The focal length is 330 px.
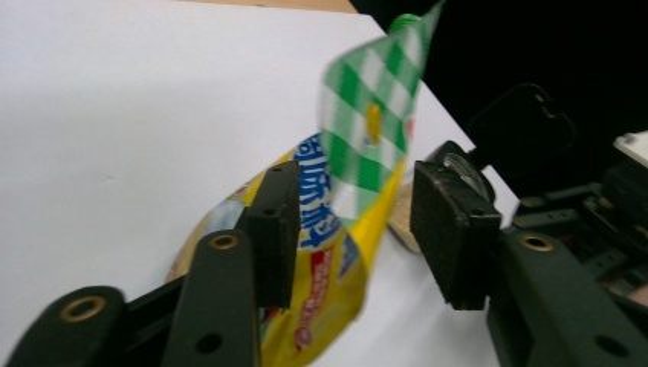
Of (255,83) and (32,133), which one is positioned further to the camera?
(255,83)

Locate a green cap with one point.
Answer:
[405, 23]

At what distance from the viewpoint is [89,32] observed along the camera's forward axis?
25.4 cm

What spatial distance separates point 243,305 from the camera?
0.056 metres

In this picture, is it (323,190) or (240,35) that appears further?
(240,35)

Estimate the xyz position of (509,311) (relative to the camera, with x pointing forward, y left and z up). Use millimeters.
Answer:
(72, -40, -28)

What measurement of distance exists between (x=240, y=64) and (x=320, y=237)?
0.855ft

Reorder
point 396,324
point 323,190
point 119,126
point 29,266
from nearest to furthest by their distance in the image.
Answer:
point 323,190
point 29,266
point 119,126
point 396,324

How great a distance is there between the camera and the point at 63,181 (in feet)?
0.633

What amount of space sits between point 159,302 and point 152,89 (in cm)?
23.9

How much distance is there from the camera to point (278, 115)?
0.327m

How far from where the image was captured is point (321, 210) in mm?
138

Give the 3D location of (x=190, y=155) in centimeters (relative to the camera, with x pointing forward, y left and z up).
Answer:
(24.9, 10.1, 2.1)

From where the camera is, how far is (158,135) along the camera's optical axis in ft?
0.794

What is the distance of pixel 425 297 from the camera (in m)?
0.316

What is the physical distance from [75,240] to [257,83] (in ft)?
0.699

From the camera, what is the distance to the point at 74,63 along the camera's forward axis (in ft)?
0.769

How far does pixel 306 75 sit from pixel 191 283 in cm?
35.7
